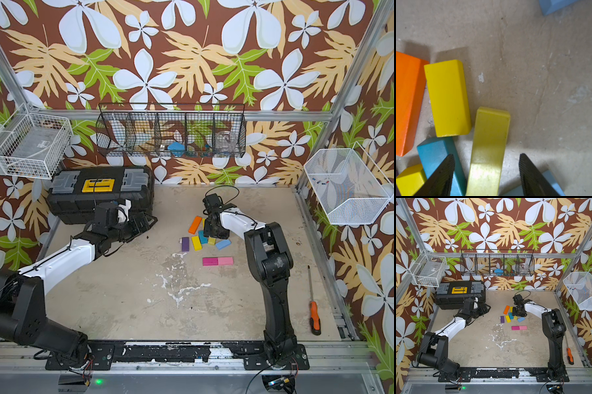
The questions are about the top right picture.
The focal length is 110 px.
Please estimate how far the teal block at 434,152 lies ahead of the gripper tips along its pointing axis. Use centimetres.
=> 0.6 cm
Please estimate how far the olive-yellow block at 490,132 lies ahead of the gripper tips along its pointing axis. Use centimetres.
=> 1.0 cm
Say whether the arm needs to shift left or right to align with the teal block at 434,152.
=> left
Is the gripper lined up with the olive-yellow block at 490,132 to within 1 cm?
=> nope
